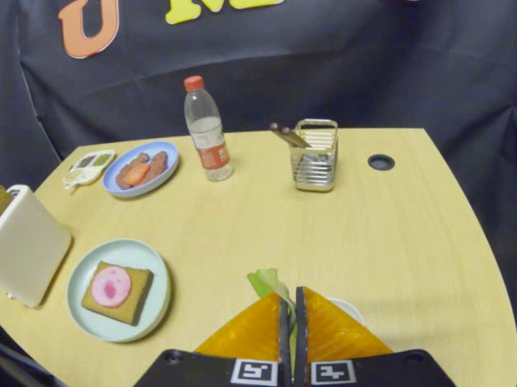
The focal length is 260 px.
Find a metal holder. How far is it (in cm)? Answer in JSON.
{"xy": [313, 160], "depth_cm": 43.5}
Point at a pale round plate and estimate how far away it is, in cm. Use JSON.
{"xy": [124, 251], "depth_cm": 35.0}
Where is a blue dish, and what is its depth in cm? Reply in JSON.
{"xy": [157, 145], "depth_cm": 61.6}
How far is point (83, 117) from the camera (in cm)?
74.0
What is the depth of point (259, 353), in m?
0.075
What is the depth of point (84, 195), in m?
0.503
